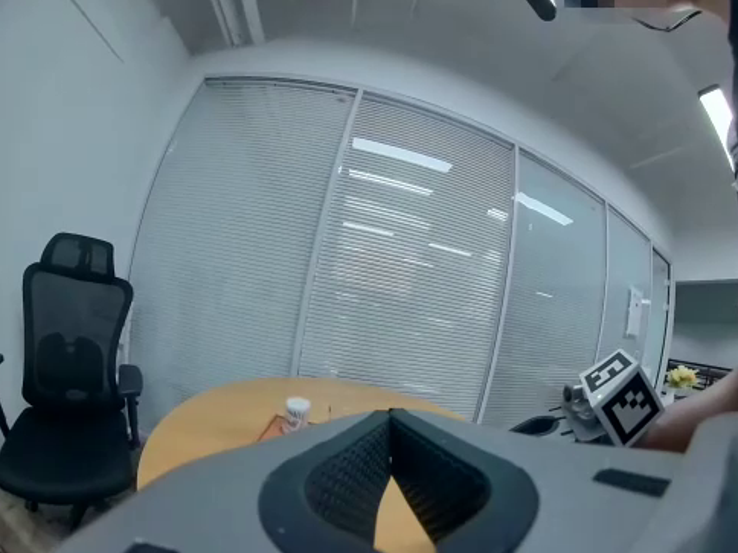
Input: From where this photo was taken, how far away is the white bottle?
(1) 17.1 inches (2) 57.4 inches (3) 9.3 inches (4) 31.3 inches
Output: (1) 17.1 inches
